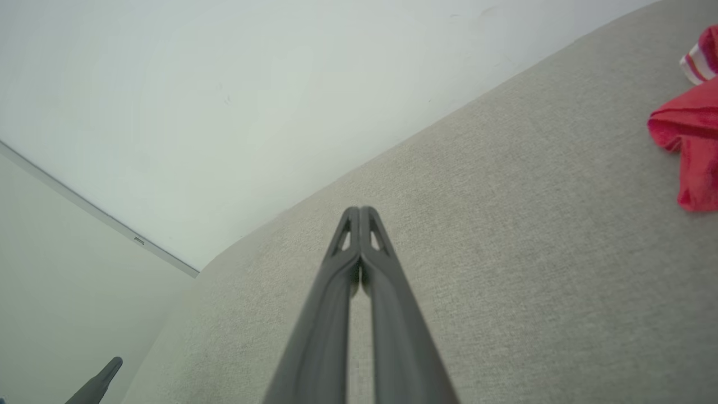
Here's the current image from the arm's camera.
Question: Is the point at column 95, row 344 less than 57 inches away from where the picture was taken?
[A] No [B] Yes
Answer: [B] Yes

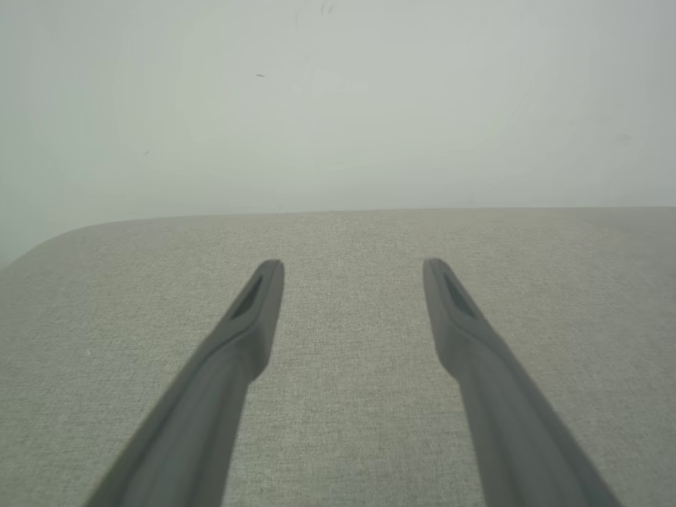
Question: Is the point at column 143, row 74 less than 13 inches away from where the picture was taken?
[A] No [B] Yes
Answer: [A] No

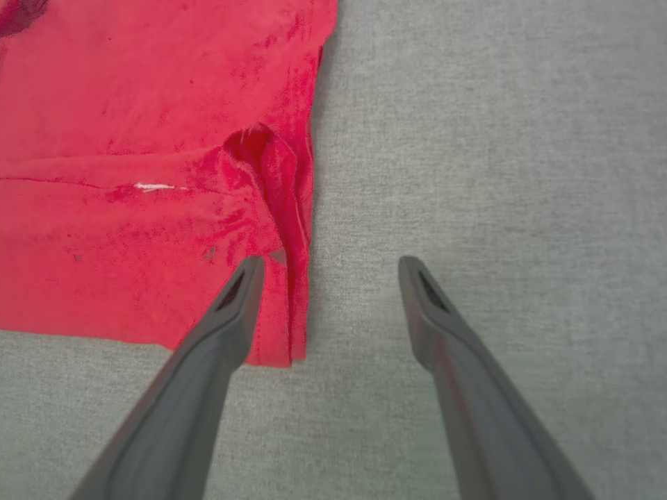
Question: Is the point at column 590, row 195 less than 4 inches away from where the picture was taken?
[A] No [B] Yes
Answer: [A] No

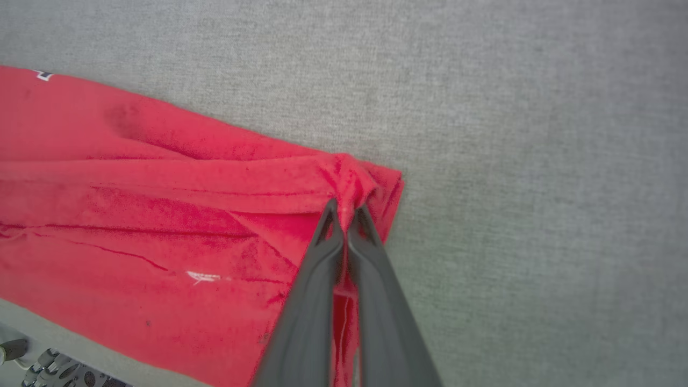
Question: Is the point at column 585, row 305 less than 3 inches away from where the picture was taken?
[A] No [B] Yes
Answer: [A] No

